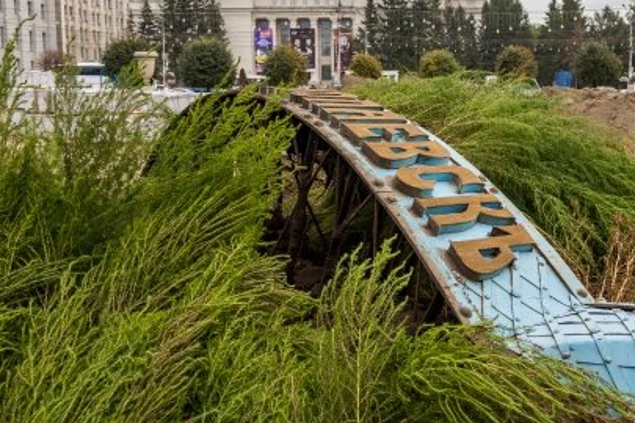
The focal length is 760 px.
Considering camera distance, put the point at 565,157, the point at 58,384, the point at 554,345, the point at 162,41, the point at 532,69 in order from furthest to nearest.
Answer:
the point at 162,41, the point at 532,69, the point at 565,157, the point at 554,345, the point at 58,384

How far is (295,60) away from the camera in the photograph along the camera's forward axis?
40.2 m

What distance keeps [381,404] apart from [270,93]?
3778 millimetres

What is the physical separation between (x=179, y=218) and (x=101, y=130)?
2.07 ft

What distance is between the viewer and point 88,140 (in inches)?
138

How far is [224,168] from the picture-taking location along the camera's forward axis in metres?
3.61

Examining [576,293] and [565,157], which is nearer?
[576,293]

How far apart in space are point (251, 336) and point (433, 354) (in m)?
0.79

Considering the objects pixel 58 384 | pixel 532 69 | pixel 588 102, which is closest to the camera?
pixel 58 384

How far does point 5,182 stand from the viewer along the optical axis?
127 inches

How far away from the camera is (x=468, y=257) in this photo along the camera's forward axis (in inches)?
132

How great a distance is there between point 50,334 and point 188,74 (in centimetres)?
4942

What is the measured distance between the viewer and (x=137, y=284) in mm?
3004

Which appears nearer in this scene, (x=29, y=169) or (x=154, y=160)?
(x=29, y=169)

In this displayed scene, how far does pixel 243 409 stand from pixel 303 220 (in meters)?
3.24

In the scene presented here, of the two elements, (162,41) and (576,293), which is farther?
(162,41)

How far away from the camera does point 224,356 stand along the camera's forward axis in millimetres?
2668

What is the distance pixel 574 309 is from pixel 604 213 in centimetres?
216

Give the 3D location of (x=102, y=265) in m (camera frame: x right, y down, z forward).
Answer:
(-0.82, 0.21, 3.02)

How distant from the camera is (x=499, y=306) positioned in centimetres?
321

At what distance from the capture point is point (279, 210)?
6.38 m

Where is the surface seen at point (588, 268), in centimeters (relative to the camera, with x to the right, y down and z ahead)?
(173, 37, 478)

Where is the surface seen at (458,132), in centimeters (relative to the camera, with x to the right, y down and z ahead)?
(108, -61, 576)
